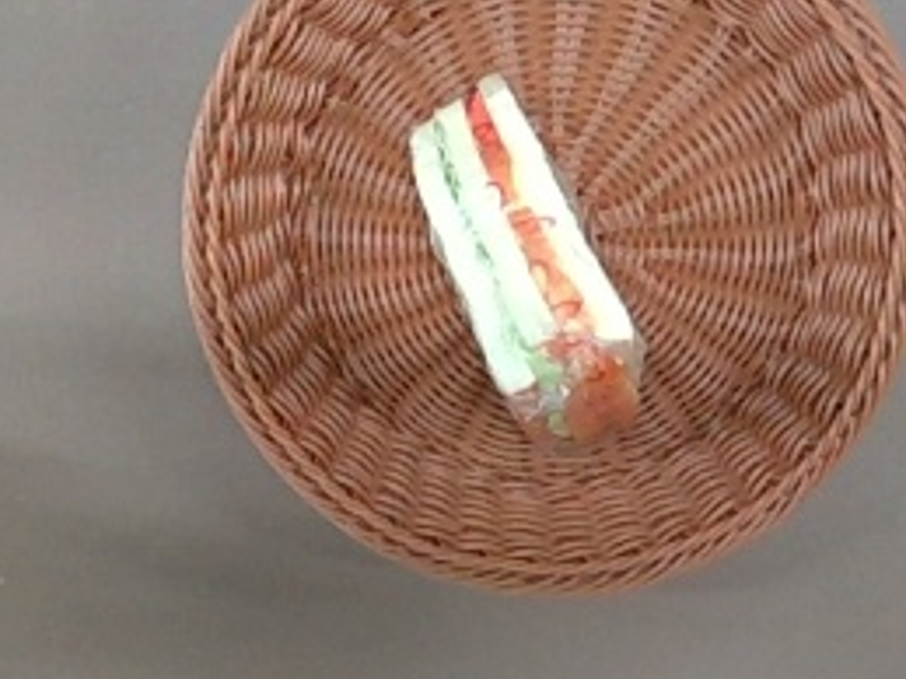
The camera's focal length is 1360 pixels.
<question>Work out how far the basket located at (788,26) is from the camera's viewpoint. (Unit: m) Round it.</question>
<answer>About 0.53m from the camera.</answer>
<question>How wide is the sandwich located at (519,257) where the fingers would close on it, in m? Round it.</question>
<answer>Best guess: 0.05m.</answer>
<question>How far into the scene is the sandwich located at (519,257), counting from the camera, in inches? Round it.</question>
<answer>Close to 19in.</answer>
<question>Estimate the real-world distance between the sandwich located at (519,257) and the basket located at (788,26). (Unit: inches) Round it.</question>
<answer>Around 6in, point to point.</answer>
